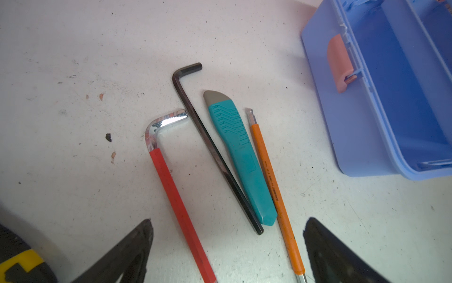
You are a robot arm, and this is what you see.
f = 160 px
From the camera's perspective, if the gripper moves sideways to knock the thin orange-sleeved hex key at (x=271, y=183) aside, is the gripper side farthest from the thin orange-sleeved hex key at (x=271, y=183) its left or right? Format: JSON

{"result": "left"}

In image coordinates where y increases downward, which object has the bigger y value: the red-sleeved chrome hex key at (x=176, y=196) or the black hex key at (x=210, y=146)? Format: JSON

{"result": "the red-sleeved chrome hex key"}

When shrinking the frame from the left edge only, which survives the crop longest, the thin orange-sleeved hex key at (x=271, y=183) or the red-sleeved chrome hex key at (x=176, y=196)? Format: JSON

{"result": "the thin orange-sleeved hex key"}

